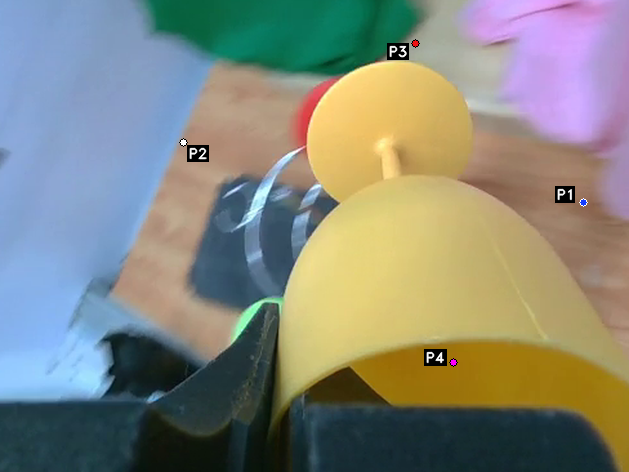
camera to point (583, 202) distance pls Around 0.557 metres.
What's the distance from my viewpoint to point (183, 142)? Around 0.942 metres.
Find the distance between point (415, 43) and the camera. Around 0.729 metres.
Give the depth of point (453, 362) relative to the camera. Around 0.153 metres.
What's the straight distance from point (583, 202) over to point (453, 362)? Around 0.484 metres.
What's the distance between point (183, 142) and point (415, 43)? Around 0.456 metres.
